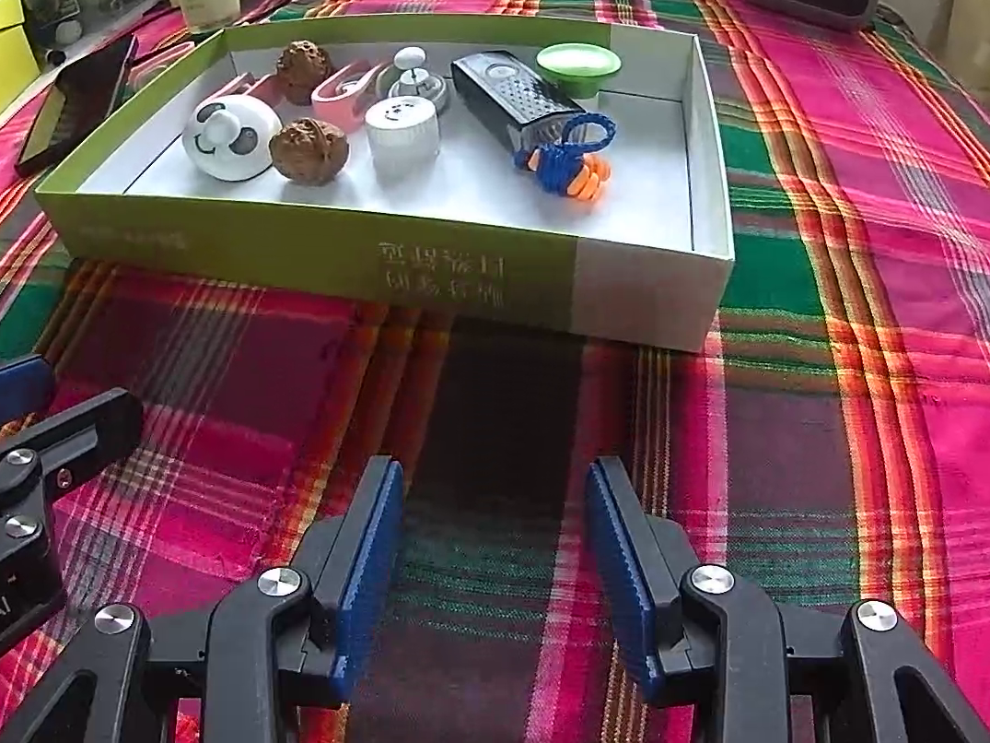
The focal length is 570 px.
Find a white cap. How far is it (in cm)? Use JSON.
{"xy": [402, 130], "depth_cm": 19.2}
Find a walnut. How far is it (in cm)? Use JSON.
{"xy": [310, 151], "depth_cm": 18.5}
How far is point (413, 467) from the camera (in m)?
0.133
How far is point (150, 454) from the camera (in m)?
0.136
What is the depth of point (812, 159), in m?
0.206
